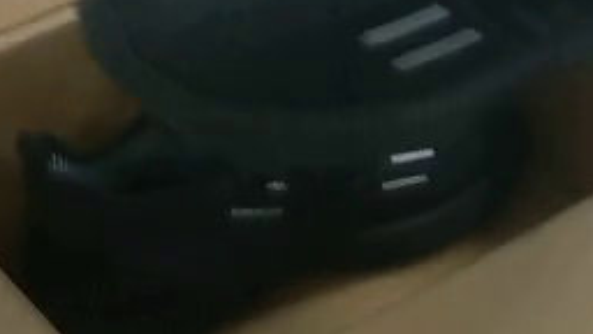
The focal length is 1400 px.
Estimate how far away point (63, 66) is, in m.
0.602
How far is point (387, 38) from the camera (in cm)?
41.3
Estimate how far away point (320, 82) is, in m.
0.421
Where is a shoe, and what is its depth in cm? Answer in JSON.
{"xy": [154, 244], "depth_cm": 57.1}
